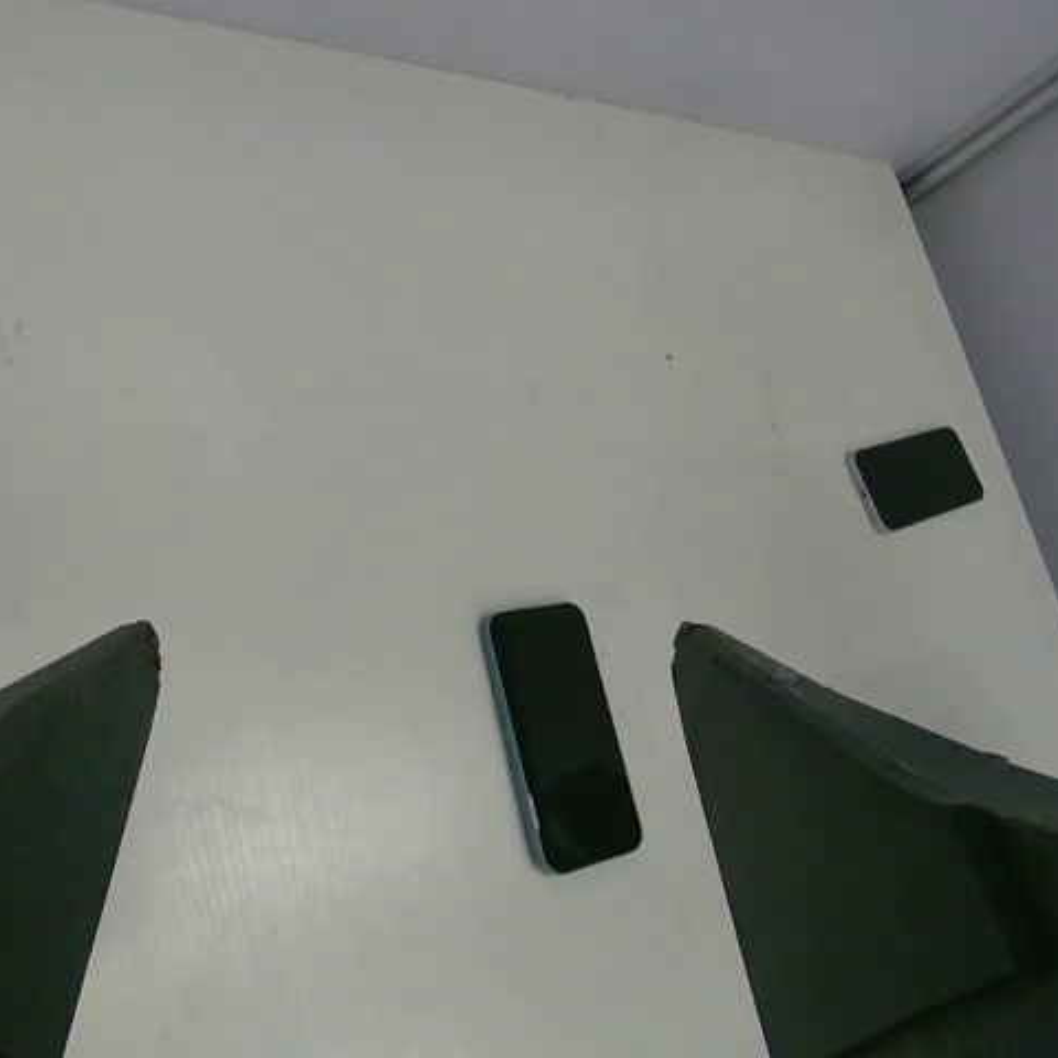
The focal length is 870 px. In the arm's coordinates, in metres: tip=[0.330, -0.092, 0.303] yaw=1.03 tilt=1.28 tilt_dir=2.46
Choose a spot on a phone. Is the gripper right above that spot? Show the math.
Phone: pixel (554, 706)
Going straight down, the gripper lands at: (143, 783)
Error right in the image ≈ 0.220 m
Error up in the image ≈ 0.051 m
Image right, in the arm's axes = (cos(yaw), sin(yaw)) = (cos(1.03), sin(1.03)) = (0.515, 0.857)
Image up, in the arm's axes = (-sin(yaw), cos(yaw)) = (-0.857, 0.515)
Move = error right × image right + error up × image up = 0.220 × (0.515, 0.857) + 0.051 × (-0.857, 0.515) = (0.070, 0.215) m
New position = tip + move = (0.330, -0.092) + (0.070, 0.215) = (0.400, 0.123) m
Length of the move = √(0.070² + 0.215²) = 0.226 m
Lined up (within 0.02 m)? 0.226 ≥ 0.02, so no
